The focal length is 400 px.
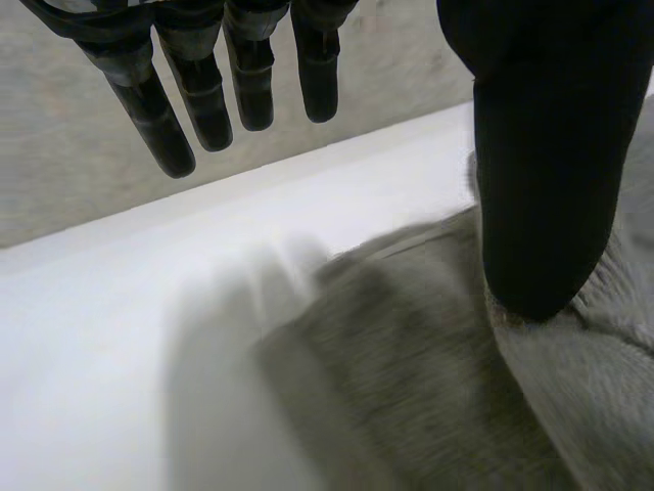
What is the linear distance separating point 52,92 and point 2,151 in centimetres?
9.4

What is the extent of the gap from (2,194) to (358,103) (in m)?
0.485

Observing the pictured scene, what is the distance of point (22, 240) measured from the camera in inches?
20.29

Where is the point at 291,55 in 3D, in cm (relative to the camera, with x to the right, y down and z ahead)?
(-5.0, -26.5, 54.7)

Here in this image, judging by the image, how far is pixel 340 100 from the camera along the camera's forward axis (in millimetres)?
589

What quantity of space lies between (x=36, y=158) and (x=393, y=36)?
50.8cm

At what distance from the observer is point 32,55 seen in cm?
46.0

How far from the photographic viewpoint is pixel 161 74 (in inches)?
19.97

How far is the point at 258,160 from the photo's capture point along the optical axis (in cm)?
57.7

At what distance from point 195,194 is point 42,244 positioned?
19.6cm

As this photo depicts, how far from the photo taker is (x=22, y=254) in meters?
0.482

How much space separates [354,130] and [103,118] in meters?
0.340

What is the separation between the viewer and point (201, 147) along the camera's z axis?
0.548 m

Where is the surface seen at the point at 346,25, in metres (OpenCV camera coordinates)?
(0.026, -0.314, 0.559)

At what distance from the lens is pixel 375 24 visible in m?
0.570

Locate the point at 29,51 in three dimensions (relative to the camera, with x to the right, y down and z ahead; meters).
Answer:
(-0.344, -0.227, 0.458)

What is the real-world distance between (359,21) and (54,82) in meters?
0.399

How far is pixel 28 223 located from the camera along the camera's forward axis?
1.682 feet
